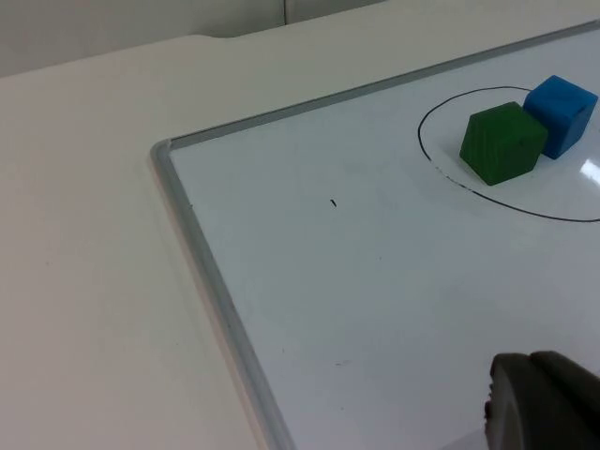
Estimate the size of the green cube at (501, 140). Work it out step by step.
Actual size ≈ 7.6 cm
Endpoints: (475, 114), (530, 170)
Size in the image = √((530 − 475)² + (170 − 114)²) = 78 px
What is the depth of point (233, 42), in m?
0.719
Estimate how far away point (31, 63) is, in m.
0.680
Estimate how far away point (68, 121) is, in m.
0.613
